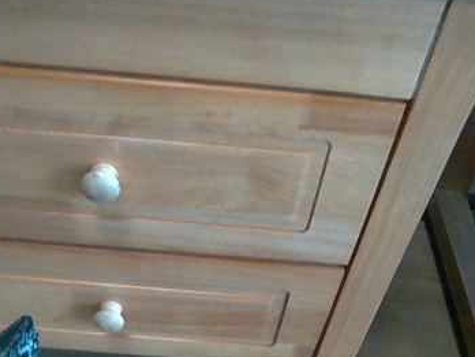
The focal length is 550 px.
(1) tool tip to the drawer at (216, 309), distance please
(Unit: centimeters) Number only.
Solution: 37.0
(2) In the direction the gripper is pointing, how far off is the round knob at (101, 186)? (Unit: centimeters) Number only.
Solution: 23.2
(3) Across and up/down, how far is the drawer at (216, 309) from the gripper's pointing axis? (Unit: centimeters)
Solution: left: 0.1; down: 23.8
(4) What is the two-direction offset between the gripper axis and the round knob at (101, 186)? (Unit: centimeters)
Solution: left: 7.6; down: 9.3
